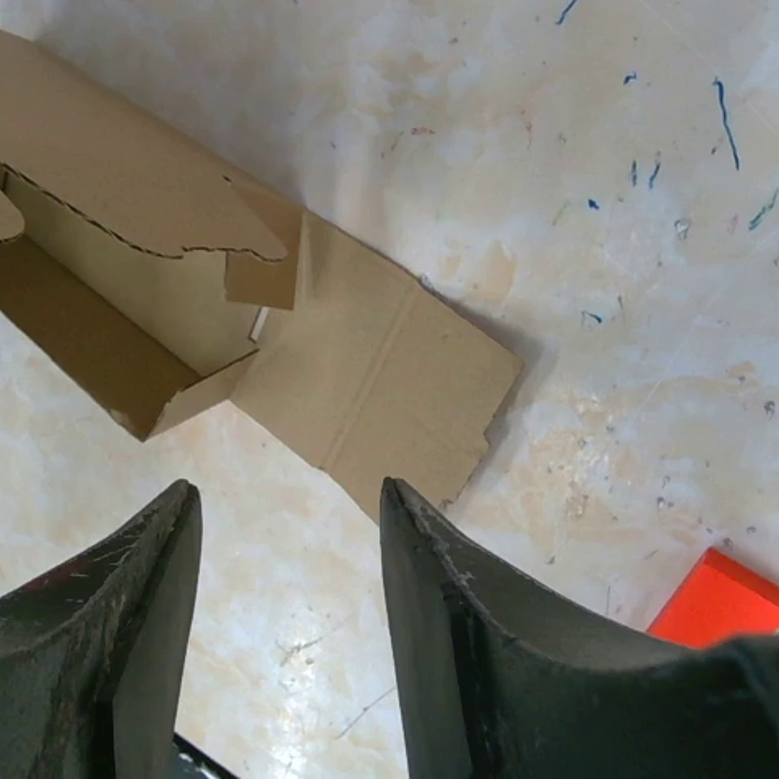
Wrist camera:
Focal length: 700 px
Forward distance along the gripper's pointing direction, fingertips to the box at 190,292?
[A] 15.2 centimeters
[B] 7.0 centimeters
[C] 10.3 centimeters
[D] 4.8 centimeters
Answer:
A
Does aligning the hand with the red block involve moving right?
[A] No
[B] Yes
Answer:
B
Can you confirm the jaws are lined up with the box at 190,292 to within 4.5 centimeters?
[A] Yes
[B] No
Answer:
B
